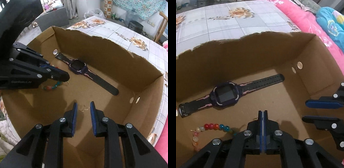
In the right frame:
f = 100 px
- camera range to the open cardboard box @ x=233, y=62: 14.1 centimetres.
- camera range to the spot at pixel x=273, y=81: 21.9 centimetres.
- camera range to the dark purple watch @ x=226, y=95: 16.6 centimetres.
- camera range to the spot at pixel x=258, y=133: 7.7 centimetres.
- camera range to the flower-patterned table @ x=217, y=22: 25.7 centimetres.
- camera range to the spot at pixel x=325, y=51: 16.0 centimetres.
